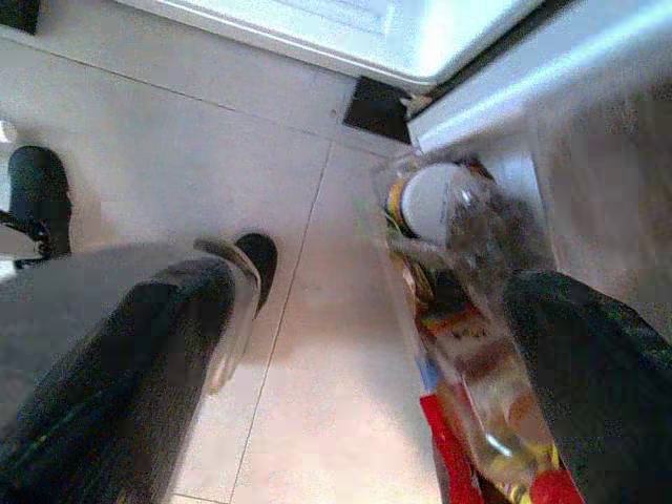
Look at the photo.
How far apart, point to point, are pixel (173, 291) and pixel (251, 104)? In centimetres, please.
58.1 cm

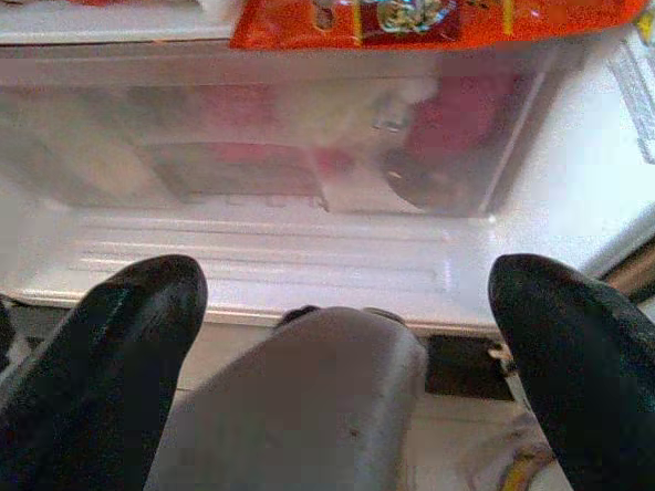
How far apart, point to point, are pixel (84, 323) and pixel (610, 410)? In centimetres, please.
7.8 cm

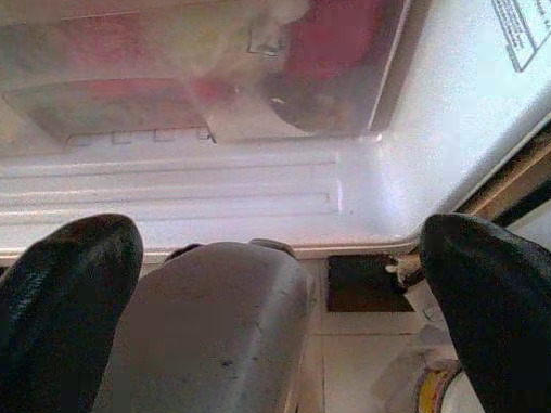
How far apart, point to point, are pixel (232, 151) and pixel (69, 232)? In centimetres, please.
37.4 cm

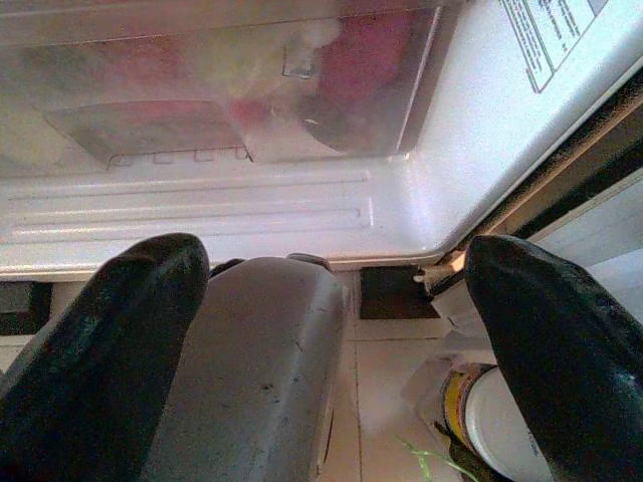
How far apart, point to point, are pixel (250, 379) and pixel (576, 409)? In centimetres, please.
7.7 cm

